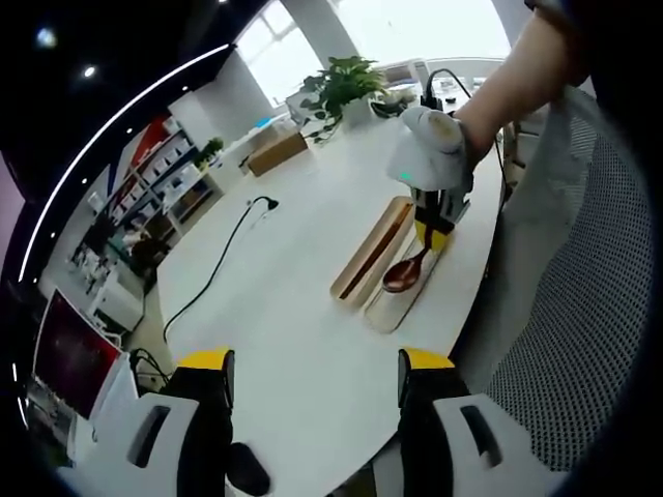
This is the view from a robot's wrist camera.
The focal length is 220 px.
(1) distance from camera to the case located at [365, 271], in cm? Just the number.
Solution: 35.5
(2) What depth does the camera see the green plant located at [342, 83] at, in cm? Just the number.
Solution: 76.4
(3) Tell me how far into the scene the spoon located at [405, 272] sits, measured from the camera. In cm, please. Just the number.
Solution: 27.3
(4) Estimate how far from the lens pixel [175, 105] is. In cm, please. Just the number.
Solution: 337.0
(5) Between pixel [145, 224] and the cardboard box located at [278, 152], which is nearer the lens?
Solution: cardboard box located at [278, 152]
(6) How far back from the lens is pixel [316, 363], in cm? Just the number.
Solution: 28.8
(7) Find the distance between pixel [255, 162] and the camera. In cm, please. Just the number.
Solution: 94.9
